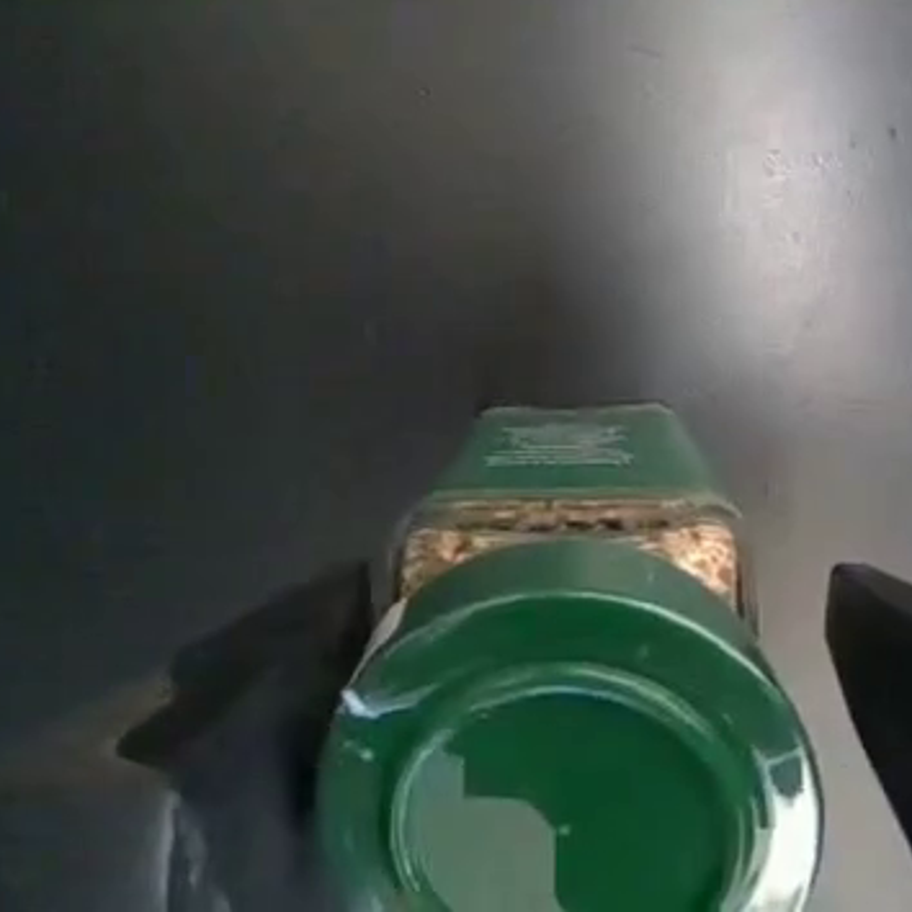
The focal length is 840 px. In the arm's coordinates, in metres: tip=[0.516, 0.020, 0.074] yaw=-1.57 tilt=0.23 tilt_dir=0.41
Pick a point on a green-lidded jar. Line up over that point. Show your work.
Green-lidded jar: at (570, 771)
Where the gripper would land: (605, 595)
Offset right in the picture ≈ -0.003 m
Offset up in the picture ≈ -0.005 m
Picture right, in the arm's axes = (cos(yaw), sin(yaw)) = (cos(-1.57), sin(-1.57)) = (0.001, -1.000)
Picture up, in the arm's axes = (-sin(yaw), cos(yaw)) = (1.000, 0.001)
Move = offset right × picture right + offset up × picture up = -0.003 × (0.001, -1.000) + (-0.005) × (1.000, 0.001) = (-0.005, 0.003) m
Target = tip + move = (0.516, 0.020) + (-0.005, 0.003) = (0.511, 0.023) m
Length of the move = √((-0.005)² + 0.003²) = 0.006 m
Lined up to begin with (within 0.02 m)? 0.006 < 0.02, so yes
